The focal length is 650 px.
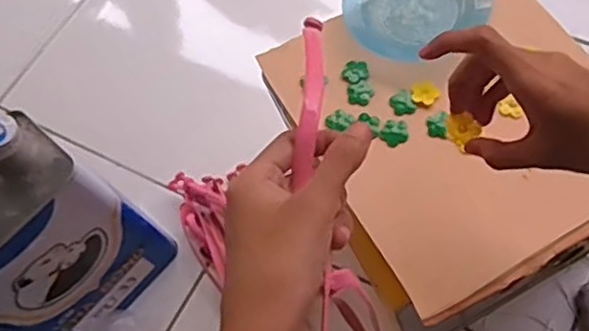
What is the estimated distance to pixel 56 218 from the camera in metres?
0.603

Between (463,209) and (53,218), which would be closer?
(463,209)

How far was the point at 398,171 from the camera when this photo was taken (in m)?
0.521

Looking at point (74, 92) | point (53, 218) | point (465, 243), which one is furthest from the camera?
point (74, 92)

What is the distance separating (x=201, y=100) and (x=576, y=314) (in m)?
0.598

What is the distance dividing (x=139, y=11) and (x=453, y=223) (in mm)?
637

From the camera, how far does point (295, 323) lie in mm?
278

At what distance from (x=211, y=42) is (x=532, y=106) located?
0.708m

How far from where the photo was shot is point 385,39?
1.830ft

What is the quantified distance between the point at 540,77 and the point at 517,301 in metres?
0.414

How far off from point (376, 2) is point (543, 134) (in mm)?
277

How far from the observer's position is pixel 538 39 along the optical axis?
1.707 feet

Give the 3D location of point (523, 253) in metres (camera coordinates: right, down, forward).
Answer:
(0.184, 0.070, 0.505)

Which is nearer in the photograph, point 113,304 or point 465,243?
point 465,243

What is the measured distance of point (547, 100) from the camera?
33.0 centimetres

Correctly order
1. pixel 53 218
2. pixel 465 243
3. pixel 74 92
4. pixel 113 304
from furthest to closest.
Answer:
pixel 74 92, pixel 113 304, pixel 53 218, pixel 465 243

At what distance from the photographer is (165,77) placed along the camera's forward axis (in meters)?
0.987

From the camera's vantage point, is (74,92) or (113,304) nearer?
(113,304)

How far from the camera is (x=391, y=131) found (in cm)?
52.9

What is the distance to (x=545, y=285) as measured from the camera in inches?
26.68

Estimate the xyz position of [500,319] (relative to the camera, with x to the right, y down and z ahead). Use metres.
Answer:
(0.220, 0.164, 0.679)

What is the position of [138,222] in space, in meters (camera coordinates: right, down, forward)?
(-0.162, 0.059, 0.728)

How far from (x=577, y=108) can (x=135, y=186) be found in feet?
1.984
